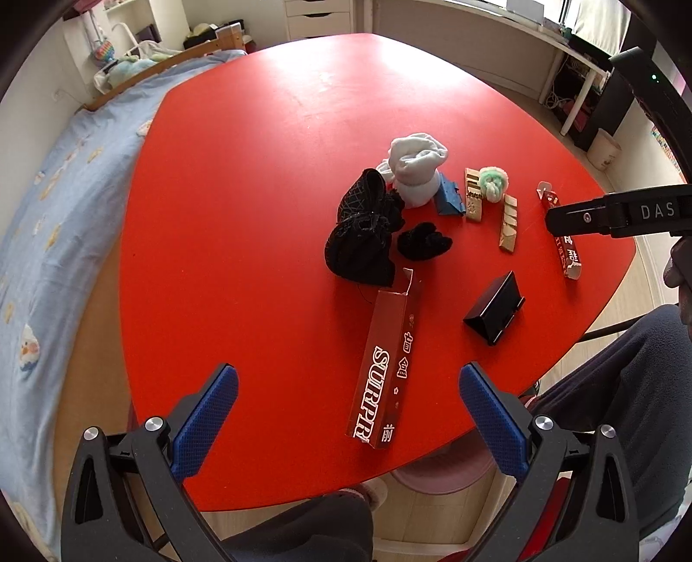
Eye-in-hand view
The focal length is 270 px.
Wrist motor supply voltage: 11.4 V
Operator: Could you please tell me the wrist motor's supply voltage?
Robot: 11.4 V
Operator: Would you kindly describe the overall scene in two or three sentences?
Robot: A red table fills most of a room, with a long dark red box, a black cloth bundle, a white cloth item, and several smaller things on it. A bed with light blue bedding stands on the left, and a desk and drawers are in the background. A gripper with two blue-padded jaws reaches in from the bottom, and part of a seated person is visible at the lower right.
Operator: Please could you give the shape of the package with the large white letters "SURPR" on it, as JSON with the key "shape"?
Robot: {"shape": "long rectangular box"}
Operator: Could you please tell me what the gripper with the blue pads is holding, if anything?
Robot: Nothing; it is empty.
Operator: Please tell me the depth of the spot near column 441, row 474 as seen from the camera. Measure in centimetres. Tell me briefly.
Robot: 38 centimetres or so.
